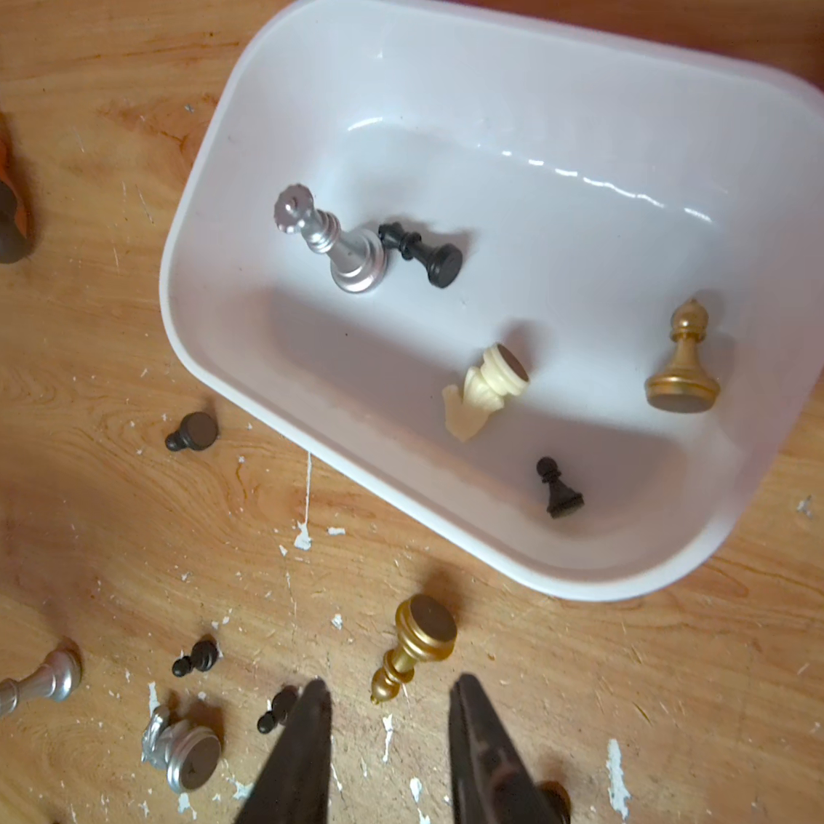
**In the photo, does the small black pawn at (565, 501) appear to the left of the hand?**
No

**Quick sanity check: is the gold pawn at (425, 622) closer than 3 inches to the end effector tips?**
No

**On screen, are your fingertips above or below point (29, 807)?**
The fingertips appear above point (29, 807) in the photo.

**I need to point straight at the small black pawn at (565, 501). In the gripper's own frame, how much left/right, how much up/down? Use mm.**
It's 75 millimetres to the right and 36 millimetres down.

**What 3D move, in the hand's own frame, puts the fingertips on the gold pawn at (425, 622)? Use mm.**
The fingertips will meet the gold pawn at (425, 622) after a gripper-frame move of 13 millimetres to the right, 82 millimetres down and 96 millimetres forward.

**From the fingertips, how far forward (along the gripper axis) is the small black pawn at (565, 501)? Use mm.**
It's 118 millimetres.

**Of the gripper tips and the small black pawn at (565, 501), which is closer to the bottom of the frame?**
The gripper tips are nearer the bottom of the frame than the small black pawn at (565, 501).

